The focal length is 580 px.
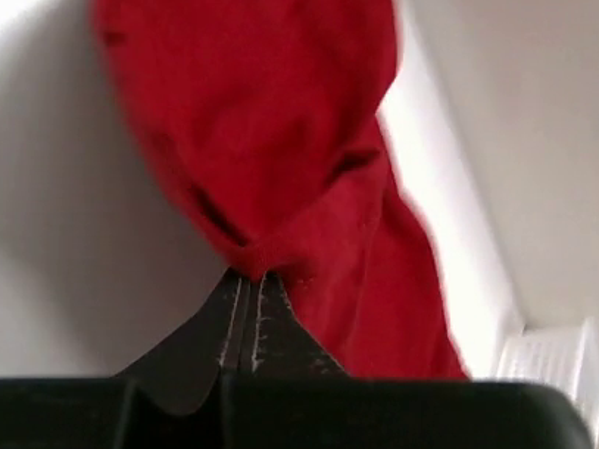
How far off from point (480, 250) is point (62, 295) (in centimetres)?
54.9

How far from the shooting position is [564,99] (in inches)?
21.49

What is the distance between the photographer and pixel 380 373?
1.517 ft

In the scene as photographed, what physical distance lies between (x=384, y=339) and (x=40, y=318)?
289mm

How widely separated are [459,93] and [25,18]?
1.469 ft

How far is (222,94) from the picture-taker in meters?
0.31

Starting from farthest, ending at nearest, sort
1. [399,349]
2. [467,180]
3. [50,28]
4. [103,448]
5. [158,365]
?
[467,180], [399,349], [50,28], [158,365], [103,448]

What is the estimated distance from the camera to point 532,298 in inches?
33.23

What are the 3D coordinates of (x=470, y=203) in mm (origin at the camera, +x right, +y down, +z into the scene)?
(192, -23, 659)

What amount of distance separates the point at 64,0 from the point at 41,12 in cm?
1.3

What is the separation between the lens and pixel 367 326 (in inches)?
17.65

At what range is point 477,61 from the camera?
21.34 inches

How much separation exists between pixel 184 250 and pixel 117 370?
0.230 feet

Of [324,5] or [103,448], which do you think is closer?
[103,448]

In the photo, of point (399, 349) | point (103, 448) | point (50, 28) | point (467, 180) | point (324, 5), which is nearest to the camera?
point (103, 448)

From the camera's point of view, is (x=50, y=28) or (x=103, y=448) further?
(x=50, y=28)

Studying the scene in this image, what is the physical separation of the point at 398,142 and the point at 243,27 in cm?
22.4

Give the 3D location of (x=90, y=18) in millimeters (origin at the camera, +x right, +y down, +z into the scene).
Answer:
(-93, -92, 252)

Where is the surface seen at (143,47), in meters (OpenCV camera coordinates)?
(-0.073, -0.082, 0.265)

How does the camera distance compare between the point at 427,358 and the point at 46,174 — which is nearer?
the point at 46,174

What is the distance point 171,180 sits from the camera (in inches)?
10.90

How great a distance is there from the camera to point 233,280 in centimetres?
13.2

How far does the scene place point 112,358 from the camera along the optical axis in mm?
275
